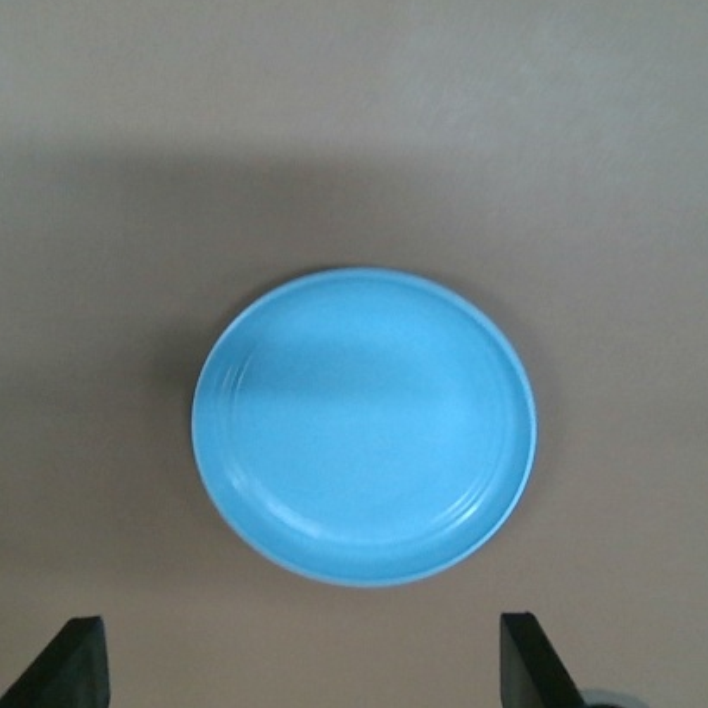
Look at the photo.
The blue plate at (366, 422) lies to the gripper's right.
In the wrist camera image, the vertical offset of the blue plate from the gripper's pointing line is 0.8 cm up.
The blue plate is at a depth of 39.9 cm.
